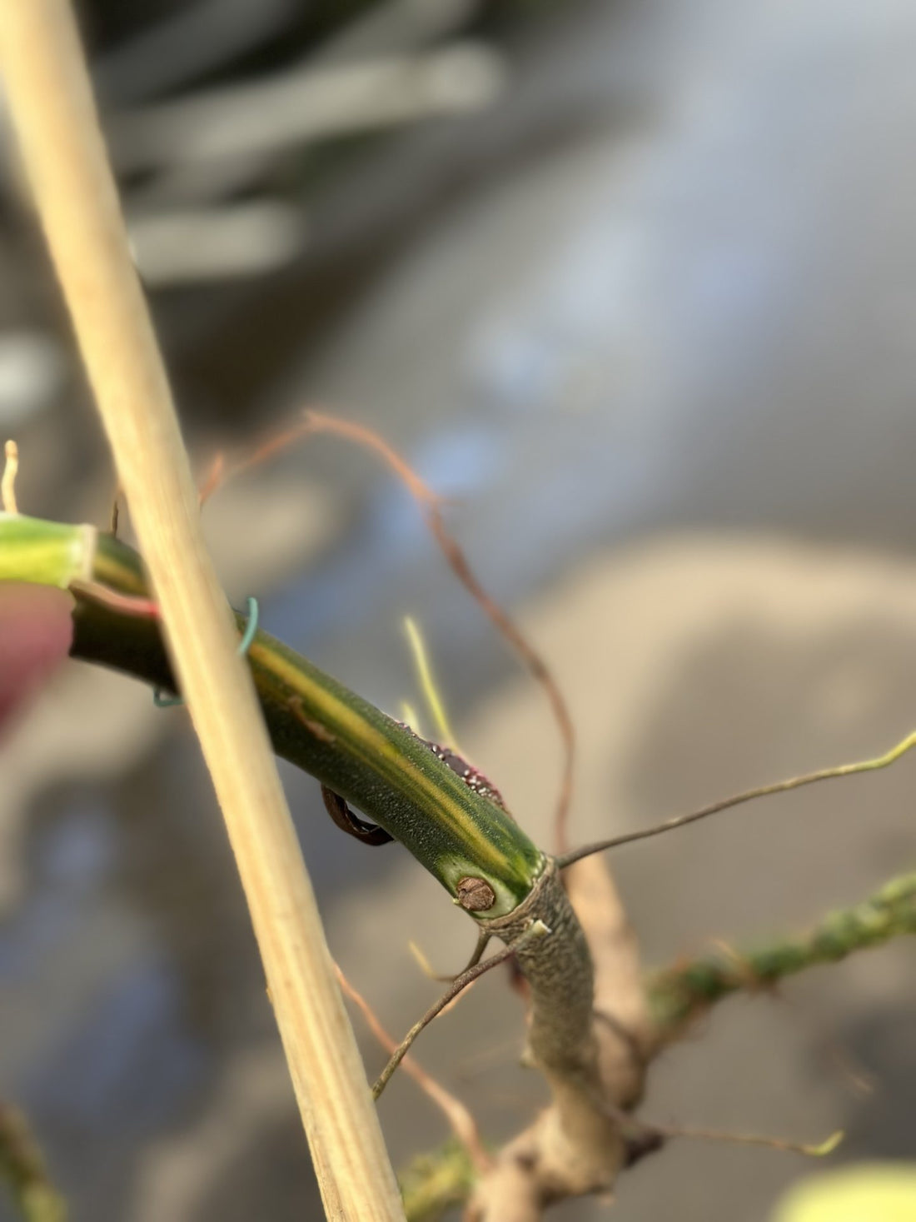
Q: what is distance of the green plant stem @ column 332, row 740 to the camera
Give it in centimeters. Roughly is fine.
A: Around 19 cm.
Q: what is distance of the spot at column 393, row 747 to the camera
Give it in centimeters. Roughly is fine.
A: Around 19 cm.
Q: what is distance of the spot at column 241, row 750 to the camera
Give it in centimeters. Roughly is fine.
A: Around 16 cm.
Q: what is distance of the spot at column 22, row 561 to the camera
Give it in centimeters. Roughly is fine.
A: Around 17 cm.
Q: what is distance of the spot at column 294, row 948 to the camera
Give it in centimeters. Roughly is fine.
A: Around 17 cm.
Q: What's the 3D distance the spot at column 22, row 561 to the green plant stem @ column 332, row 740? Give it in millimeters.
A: Around 42 mm.
